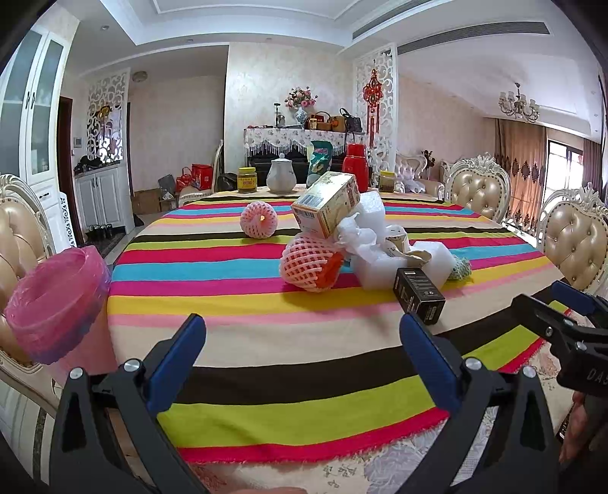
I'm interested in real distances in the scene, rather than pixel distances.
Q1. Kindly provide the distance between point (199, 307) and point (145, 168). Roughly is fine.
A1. 14 ft.

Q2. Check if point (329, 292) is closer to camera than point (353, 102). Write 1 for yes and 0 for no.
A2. 1

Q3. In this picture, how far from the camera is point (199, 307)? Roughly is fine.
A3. 1 ft.

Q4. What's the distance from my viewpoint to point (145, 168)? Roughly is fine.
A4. 11 ft.

